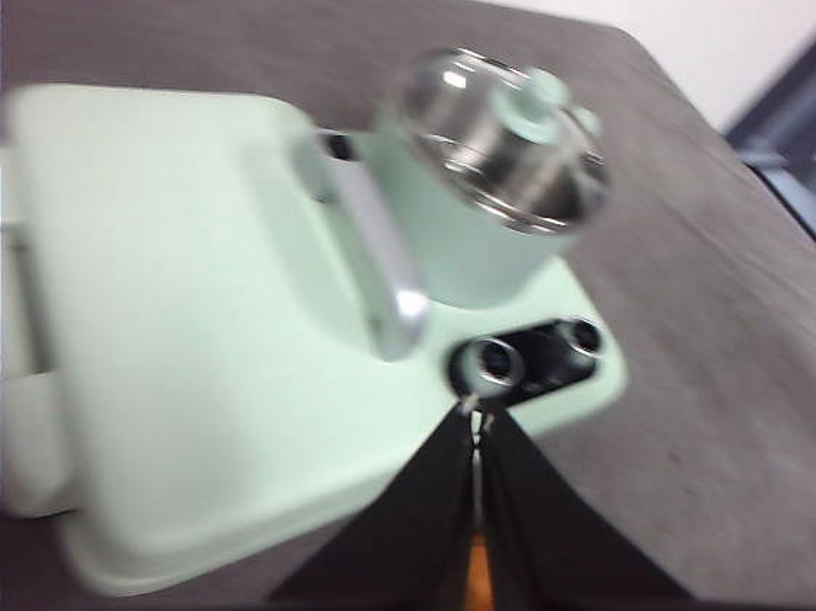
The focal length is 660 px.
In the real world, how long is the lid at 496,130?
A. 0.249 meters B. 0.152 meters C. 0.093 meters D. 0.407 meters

B.

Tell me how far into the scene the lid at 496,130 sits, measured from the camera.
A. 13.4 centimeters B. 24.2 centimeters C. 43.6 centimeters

C.

